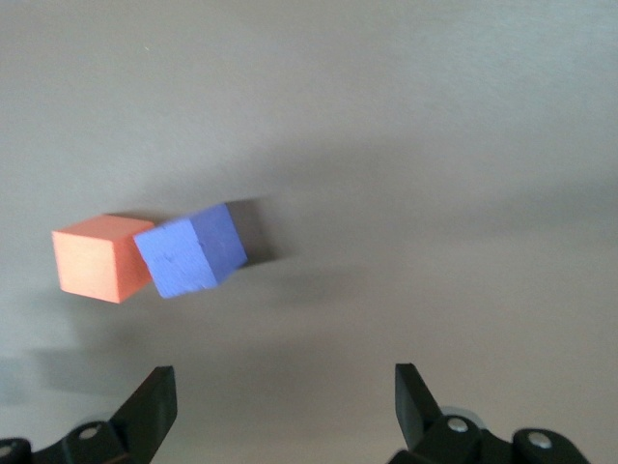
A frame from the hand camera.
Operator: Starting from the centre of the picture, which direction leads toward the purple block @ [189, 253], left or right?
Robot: left
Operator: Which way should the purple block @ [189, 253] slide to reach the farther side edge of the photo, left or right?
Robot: right
